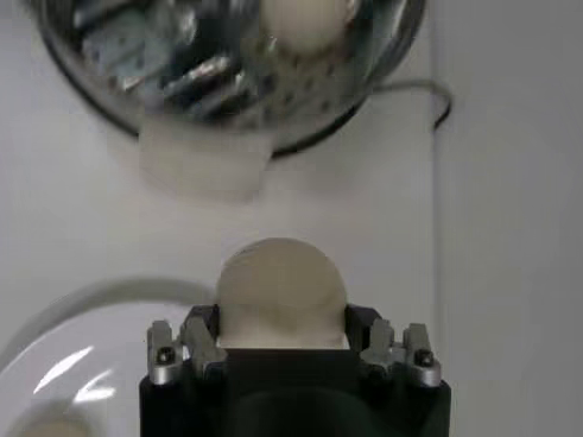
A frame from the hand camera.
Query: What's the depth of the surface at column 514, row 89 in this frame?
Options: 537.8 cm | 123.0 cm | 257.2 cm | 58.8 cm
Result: 58.8 cm
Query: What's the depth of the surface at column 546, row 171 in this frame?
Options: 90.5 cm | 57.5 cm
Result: 57.5 cm
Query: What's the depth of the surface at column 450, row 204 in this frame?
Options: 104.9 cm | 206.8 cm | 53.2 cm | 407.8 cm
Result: 53.2 cm
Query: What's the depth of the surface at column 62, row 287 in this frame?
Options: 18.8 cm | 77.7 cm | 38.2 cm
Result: 38.2 cm
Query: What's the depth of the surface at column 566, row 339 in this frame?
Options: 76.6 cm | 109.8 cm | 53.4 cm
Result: 53.4 cm
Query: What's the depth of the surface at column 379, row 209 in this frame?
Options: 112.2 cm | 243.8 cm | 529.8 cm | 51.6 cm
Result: 51.6 cm
